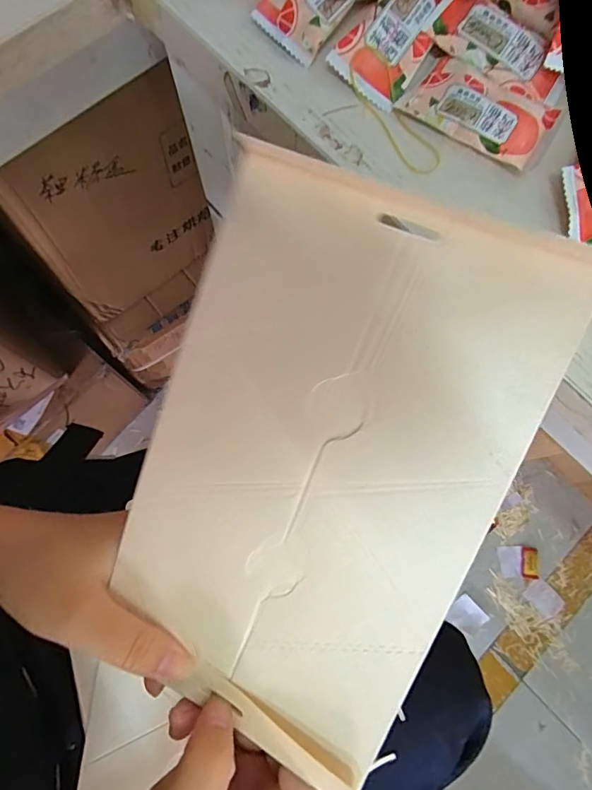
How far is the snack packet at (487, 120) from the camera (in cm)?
22.2
